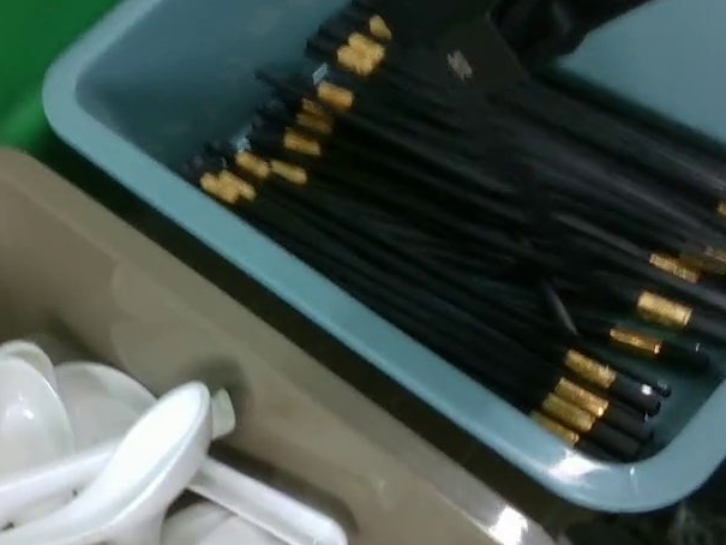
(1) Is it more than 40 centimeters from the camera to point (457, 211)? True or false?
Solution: True
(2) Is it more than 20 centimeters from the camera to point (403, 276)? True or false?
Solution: True
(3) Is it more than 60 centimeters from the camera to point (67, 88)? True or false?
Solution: False
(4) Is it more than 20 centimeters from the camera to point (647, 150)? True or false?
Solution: True
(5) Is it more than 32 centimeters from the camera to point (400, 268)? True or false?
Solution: True
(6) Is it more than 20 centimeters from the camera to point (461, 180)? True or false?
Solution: True
